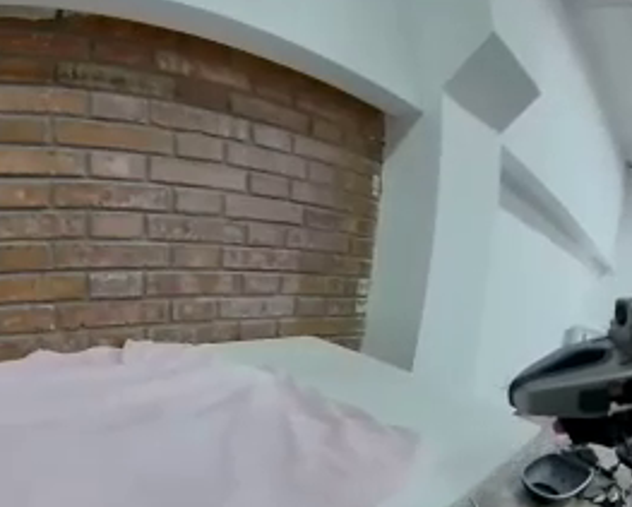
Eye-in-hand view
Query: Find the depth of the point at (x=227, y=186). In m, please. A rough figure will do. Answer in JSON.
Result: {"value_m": 0.83}
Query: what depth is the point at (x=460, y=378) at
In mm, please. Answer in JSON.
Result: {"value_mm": 1284}
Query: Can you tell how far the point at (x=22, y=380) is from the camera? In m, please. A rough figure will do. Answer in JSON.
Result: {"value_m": 0.39}
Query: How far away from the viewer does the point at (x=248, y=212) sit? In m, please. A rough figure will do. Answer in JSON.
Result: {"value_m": 0.87}
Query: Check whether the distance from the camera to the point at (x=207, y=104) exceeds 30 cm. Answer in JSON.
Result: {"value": true}
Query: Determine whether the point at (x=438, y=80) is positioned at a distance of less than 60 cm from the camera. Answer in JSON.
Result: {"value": false}
